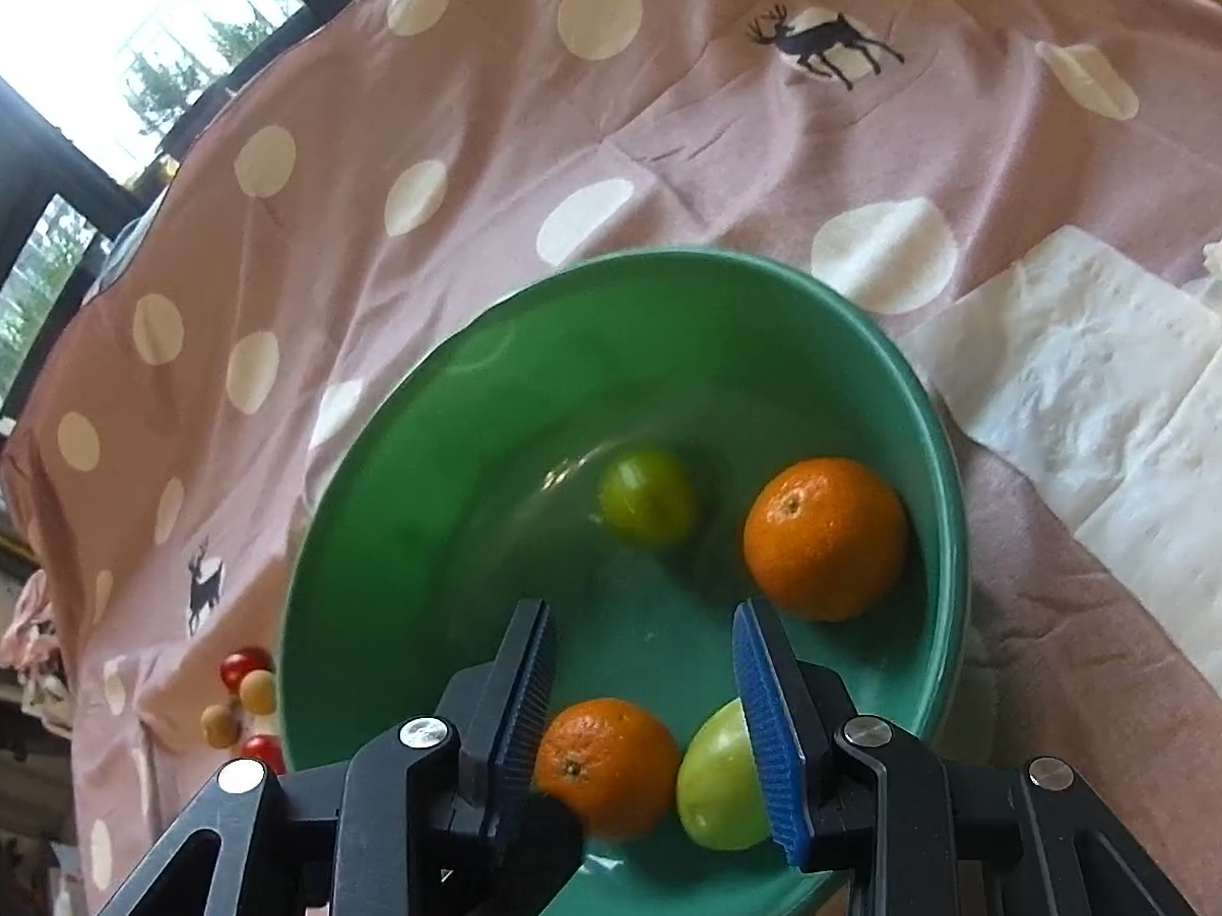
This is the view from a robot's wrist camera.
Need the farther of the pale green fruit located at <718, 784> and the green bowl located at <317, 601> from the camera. The green bowl is more distant.
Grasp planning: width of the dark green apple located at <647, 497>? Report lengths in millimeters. Close to 33 mm.
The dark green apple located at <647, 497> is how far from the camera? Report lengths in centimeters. About 19.8 cm.
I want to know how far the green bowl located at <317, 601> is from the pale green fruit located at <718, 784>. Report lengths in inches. Around 5.7 in.
